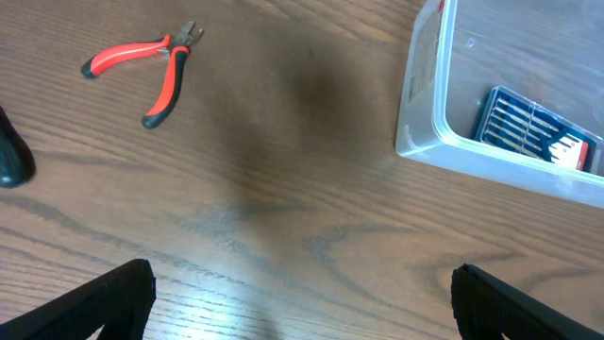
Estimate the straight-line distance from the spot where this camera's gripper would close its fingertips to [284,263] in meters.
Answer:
0.183

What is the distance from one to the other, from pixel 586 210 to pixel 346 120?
0.906 feet

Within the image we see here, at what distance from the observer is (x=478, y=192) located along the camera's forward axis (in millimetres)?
310

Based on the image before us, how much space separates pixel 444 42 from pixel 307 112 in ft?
0.426

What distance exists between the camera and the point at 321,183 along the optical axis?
28.8 centimetres

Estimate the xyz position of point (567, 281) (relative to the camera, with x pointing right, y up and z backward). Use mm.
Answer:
(267, -113, -307)

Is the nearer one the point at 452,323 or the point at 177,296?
the point at 177,296

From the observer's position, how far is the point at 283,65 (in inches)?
11.91

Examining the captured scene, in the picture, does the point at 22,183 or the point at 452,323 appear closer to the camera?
the point at 22,183

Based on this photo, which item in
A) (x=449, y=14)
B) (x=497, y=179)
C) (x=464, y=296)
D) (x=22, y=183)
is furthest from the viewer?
(x=497, y=179)

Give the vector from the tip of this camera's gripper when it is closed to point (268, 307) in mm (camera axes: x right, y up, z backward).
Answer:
(-30, -84, -168)

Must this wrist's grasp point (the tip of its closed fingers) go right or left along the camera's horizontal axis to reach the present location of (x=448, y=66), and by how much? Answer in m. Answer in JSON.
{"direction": "right", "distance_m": 0.106}

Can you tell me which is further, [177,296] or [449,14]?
[177,296]

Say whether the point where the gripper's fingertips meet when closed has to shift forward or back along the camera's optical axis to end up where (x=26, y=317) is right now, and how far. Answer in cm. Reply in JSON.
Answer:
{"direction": "back", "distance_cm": 3.5}

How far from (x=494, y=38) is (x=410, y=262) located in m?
0.268

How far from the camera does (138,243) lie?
0.257 meters

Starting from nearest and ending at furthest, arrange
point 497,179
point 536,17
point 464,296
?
point 464,296
point 497,179
point 536,17

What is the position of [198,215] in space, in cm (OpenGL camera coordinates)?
(-9.2, -4.0, -26.8)

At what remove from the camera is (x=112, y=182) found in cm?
26.2

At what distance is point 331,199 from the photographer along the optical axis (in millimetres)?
287

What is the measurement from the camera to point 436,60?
225 mm

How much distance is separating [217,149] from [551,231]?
0.347 meters

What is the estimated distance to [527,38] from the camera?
1.146 feet

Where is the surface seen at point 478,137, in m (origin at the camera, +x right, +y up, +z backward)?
(0.179, 0.034, -0.313)

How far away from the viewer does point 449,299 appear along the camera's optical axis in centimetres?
28.7

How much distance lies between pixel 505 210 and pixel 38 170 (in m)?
0.435

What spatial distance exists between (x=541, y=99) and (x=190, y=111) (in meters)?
0.375
